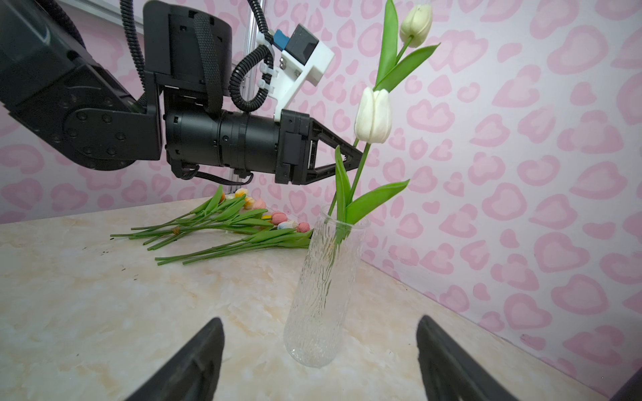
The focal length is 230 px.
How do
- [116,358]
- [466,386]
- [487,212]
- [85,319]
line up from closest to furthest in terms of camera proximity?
[466,386] < [116,358] < [85,319] < [487,212]

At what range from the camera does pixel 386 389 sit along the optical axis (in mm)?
305

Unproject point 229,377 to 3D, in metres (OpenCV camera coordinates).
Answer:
(-0.108, 0.199, 0.271)

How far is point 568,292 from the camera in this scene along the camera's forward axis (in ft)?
1.385

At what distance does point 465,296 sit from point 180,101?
63.0 centimetres

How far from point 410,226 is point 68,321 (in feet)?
2.029

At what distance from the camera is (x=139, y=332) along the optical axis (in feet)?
0.957

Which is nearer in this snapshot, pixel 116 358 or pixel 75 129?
pixel 75 129

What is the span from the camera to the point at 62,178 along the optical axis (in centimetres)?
50.8

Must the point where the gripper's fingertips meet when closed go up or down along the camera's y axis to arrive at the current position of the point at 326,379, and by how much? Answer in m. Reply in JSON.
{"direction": "down", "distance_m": 0.171}

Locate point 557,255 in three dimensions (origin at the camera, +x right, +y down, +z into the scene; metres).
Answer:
(0.452, 0.096, 0.425)

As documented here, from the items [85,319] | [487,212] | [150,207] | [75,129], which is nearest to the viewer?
[75,129]

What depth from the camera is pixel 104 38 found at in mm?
489

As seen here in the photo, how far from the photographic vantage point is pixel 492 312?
0.490 meters

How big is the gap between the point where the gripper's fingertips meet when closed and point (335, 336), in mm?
244

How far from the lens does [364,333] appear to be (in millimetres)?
382

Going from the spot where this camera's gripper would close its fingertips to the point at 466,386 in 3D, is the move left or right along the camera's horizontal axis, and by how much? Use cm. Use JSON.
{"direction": "right", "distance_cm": 4.2}

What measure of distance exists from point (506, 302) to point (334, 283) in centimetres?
44.0

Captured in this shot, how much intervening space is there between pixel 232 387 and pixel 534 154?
61.1cm

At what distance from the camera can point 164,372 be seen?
0.065m

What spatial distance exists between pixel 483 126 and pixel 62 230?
854 millimetres

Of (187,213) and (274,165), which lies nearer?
(274,165)

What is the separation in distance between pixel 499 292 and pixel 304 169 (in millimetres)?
519

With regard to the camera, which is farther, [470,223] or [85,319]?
[470,223]

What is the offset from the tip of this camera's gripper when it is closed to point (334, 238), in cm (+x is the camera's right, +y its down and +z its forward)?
(1.9, -1.0, 16.8)

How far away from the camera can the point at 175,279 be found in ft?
1.265

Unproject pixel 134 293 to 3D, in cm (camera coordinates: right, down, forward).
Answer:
(-28.1, 13.1, 34.1)
